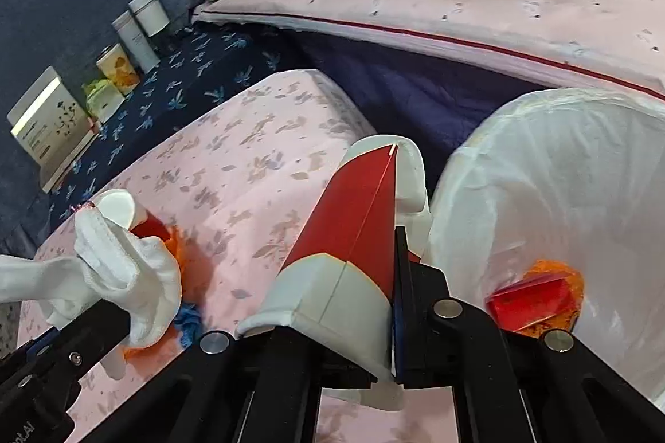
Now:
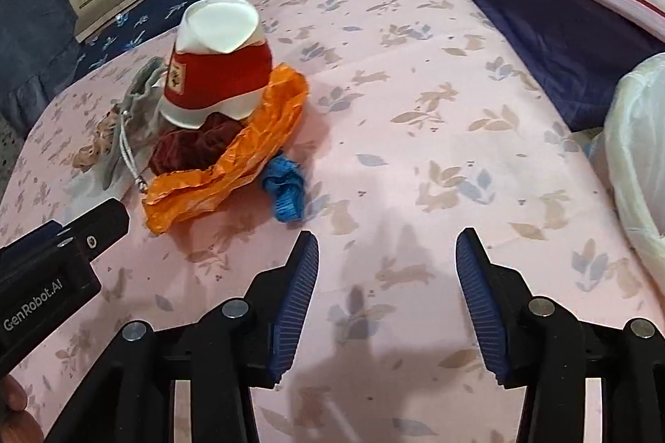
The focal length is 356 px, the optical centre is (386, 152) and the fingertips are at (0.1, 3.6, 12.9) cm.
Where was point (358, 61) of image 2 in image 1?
[232, 201]
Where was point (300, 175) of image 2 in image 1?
[195, 314]
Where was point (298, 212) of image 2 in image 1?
[196, 342]
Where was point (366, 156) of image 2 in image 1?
[237, 290]
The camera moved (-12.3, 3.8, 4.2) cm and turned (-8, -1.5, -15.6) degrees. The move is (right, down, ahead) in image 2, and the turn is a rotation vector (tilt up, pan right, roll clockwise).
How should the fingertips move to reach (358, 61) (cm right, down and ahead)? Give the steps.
Match in image 1: (232, 201)
Lens distortion: too large to triangulate
Depth by eye ~ 29.2 cm
Right of the camera ~ -2.4 cm
Down from the camera ~ -7.7 cm
Offset = (right, down, depth) - fingertips = (-2.4, -7.7, 29.2) - (0.1, 3.6, 12.9) = (-2.5, -11.3, 16.3) cm
If I closed now, would that point be between the fingertips? no
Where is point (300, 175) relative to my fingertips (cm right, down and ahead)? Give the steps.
Match in image 1: (195, 314)
Lens distortion: too large to triangulate
Depth by eye ~ 21.5 cm
Right of the camera ~ -5.4 cm
Down from the camera ~ 1.4 cm
Offset = (right, down, depth) - fingertips = (-5.4, 1.4, 21.5) - (0.1, 3.6, 12.9) = (-5.5, -2.2, 8.6) cm
If I closed now, would that point be between the fingertips? no
